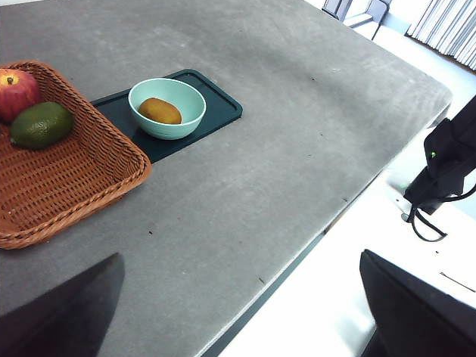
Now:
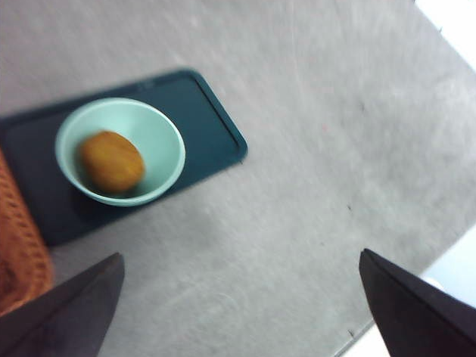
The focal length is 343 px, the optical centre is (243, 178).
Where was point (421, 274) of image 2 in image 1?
[385, 165]
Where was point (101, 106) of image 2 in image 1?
[146, 82]
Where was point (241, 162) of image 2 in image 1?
[240, 117]
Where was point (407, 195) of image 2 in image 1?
[360, 124]
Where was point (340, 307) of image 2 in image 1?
[333, 187]
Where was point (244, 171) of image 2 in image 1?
[244, 121]
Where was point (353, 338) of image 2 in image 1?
[348, 202]
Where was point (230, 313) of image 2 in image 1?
[260, 195]
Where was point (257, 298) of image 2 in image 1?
[275, 186]
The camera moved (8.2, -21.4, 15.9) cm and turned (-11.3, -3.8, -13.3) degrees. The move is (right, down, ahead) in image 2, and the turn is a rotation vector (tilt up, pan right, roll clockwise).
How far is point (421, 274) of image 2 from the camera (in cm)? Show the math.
Match in image 1: (385, 165)
Lens distortion: small
With the camera's turn undone = (385, 165) rotated by (11.3, 3.8, 13.3) degrees = (422, 133)
Disparity in y = 133 − 274 = -141 px
Pixels from centre = 133 − 178 = -45 px
Depth = (focal length × move down − pixels from centre × move ahead) / disparity = (343 × (-21.4) − (-45) × 15.9) / (-141) = (-7340.2 − (-715.5)) / (-141) = -6624.7 / (-141) = 47.0 cm
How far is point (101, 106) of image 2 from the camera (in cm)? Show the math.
Match in image 1: (146, 82)
Lens distortion: small
With the camera's turn undone = (146, 82) rotated by (11.3, 3.8, 13.3) degrees = (197, -13)
Disparity in y = -13 − 106 = -119 px
Pixels from centre = -13 − 178 = -191 px
Depth = (focal length × move down − pixels from centre × move ahead) / disparity = (343 × (-21.4) − (-191) × 15.9) / (-119) = (-7340.2 − (-3036.9)) / (-119) = -4303.3 / (-119) = 36.2 cm
